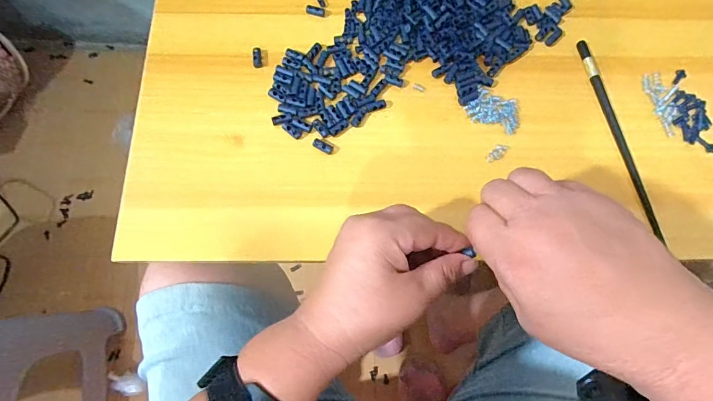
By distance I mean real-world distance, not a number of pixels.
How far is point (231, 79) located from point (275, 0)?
94 millimetres

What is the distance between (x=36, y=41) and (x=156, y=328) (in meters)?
0.878

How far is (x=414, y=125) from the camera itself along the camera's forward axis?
1.189 feet

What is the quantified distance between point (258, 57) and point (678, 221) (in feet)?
1.305

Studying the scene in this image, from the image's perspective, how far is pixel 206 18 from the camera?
38.1cm

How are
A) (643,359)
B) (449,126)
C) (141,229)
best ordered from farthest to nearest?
(449,126), (141,229), (643,359)

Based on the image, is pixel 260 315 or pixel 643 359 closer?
pixel 643 359

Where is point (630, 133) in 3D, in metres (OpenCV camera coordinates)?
(0.250, -0.061, 0.362)

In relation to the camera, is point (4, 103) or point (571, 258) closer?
point (571, 258)

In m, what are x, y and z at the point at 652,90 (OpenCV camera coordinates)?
(0.279, -0.103, 0.374)

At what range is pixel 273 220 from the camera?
1.104 feet

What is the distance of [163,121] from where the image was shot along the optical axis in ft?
1.161

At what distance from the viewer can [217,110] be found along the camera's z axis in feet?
1.175

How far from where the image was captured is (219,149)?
0.351m

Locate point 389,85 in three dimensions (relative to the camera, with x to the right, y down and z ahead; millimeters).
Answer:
(30, -106, 368)

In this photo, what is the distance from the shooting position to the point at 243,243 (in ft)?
1.082

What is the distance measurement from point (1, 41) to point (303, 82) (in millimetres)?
722

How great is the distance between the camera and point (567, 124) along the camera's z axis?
36.5cm

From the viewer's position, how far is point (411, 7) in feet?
1.251

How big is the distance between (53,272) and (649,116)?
1020 millimetres

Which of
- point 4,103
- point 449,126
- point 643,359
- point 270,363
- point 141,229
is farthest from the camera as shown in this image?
point 4,103

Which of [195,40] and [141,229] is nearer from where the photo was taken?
[141,229]

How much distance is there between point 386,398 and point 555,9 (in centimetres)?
66.9
